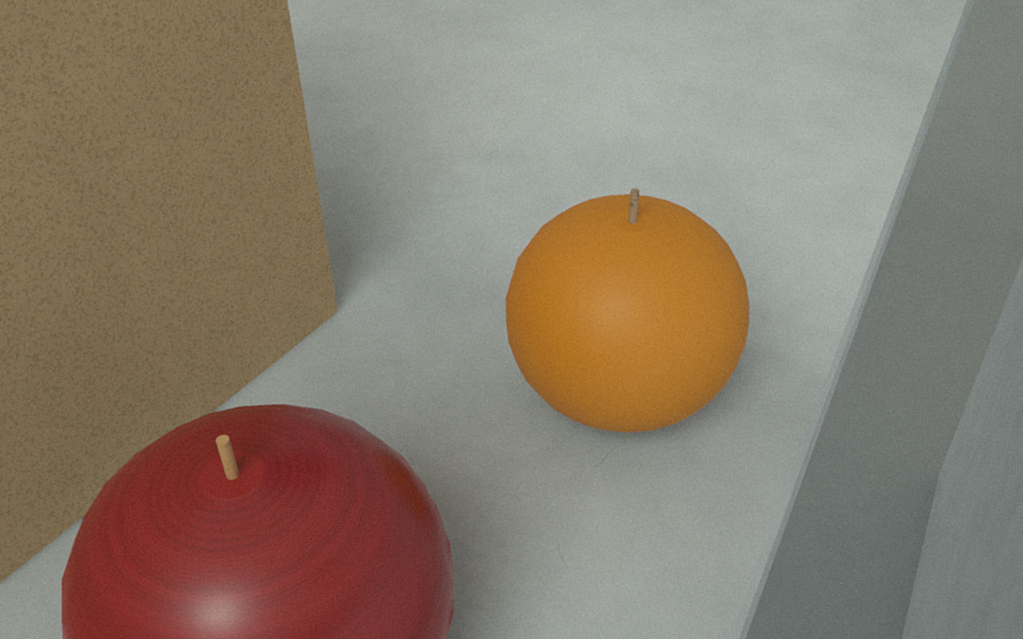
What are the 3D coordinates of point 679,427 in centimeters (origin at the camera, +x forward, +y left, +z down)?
(31.7, -5.2, 3.4)

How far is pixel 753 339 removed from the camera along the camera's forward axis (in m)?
0.348

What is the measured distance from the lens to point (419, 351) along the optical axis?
1.135 feet

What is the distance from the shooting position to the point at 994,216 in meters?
2.035

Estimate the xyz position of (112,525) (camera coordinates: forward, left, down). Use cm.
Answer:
(20.2, 7.9, 4.1)

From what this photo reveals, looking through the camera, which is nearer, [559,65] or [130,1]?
[130,1]

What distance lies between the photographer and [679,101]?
1.561ft

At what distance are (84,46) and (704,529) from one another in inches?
8.00

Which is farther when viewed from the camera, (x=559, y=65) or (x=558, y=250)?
(x=559, y=65)

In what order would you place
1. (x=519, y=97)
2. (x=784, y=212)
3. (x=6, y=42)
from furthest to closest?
1. (x=519, y=97)
2. (x=784, y=212)
3. (x=6, y=42)

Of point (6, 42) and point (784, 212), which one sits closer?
point (6, 42)

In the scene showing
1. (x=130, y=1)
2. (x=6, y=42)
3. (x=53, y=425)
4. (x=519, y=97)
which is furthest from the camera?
(x=519, y=97)

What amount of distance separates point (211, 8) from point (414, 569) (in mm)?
156

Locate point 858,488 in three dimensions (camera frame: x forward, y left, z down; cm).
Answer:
(151.0, -51.3, 25.0)

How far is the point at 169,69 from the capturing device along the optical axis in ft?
0.859

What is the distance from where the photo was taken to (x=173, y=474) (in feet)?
0.673

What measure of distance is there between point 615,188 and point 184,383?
0.195 m

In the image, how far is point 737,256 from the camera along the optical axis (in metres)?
0.384

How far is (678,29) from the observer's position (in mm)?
535

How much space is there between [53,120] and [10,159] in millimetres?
14

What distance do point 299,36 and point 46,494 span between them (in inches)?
12.76

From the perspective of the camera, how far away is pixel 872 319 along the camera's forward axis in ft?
5.907
